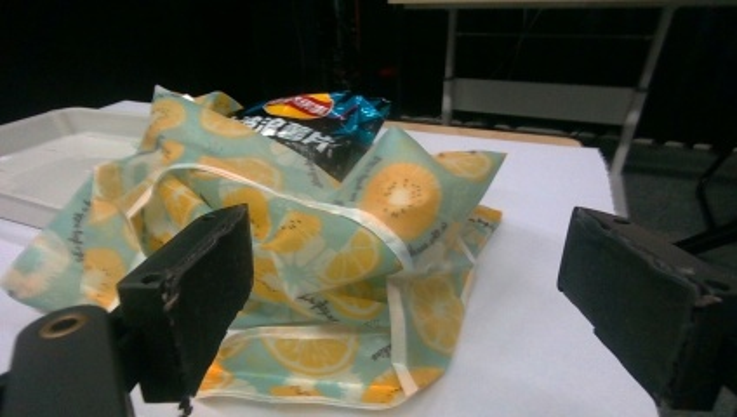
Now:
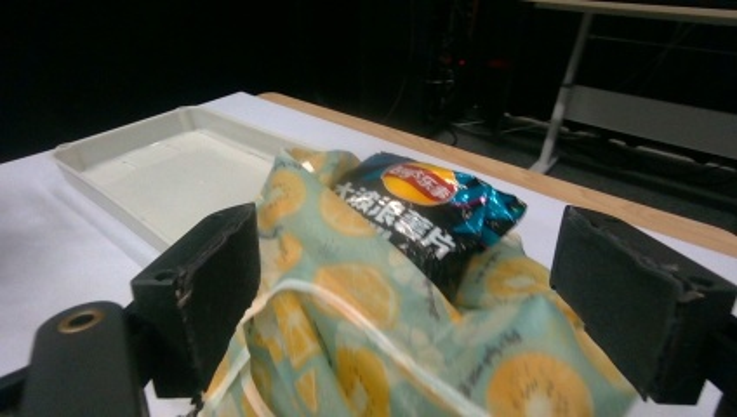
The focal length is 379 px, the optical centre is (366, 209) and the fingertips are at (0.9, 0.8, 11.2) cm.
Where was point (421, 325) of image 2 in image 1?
[307, 191]
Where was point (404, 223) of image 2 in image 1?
[285, 131]
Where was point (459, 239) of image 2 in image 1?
[337, 138]
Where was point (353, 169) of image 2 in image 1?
[238, 110]
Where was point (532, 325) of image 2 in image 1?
[388, 147]
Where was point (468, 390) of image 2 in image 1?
[342, 202]
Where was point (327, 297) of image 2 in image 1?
[209, 169]
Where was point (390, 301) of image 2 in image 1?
[276, 178]
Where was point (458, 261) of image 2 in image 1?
[340, 153]
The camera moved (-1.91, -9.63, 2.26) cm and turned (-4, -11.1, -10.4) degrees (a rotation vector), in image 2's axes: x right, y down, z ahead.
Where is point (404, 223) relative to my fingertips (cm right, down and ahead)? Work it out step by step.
Same point in image 1: (285, 131)
Lens distortion: small
With the camera's turn undone = (285, 131) rotated by (4, 11.1, 10.4) degrees = (376, 98)
Parallax in y = 98 - 223 = -125 px
Pixels from centre = 98 - 209 = -111 px
Depth = (focal length * move down - pixels from centre * move ahead) / parallax = (379 * (-9.63) - (-111) * 2.26) / (-125) = (-3649.77 - (-250.86)) / (-125) = -3398.91 / (-125) = 27.2 cm
Right of the camera = (x - centre x) * depth / focal length = (404 - 366) * 27.2 / 379 = 2.7 cm
Down from the camera = (y - centre y) * depth / focal length = (223 - 209) * 27.2 / 379 = 1.0 cm
From the fingertips = (right, down, depth) - fingertips = (2.7, 1.0, 27.2) - (0.9, 0.8, 11.2) = (1.8, 0.2, 16.0) cm
Between the fingers? no
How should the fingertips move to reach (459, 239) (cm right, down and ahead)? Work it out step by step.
Same point in image 1: (337, 138)
Lens distortion: small
With the camera's turn undone = (337, 138) rotated by (4, 11.1, 10.4) degrees = (427, 112)
Parallax in y = 112 - 239 = -127 px
Pixels from centre = 112 - 209 = -97 px
Depth = (focal length * move down - pixels from centre * move ahead) / parallax = (379 * (-9.63) - (-97) * 2.26) / (-127) = (-3649.77 - (-219.22)) / (-127) = -3430.55 / (-127) = 27.0 cm
Right of the camera = (x - centre x) * depth / focal length = (459 - 366) * 27.0 / 379 = 6.6 cm
Down from the camera = (y - centre y) * depth / focal length = (239 - 209) * 27.0 / 379 = 2.1 cm
From the fingertips = (right, down, depth) - fingertips = (6.6, 2.1, 27.0) - (0.9, 0.8, 11.2) = (5.7, 1.3, 15.8) cm
Between the fingers? no
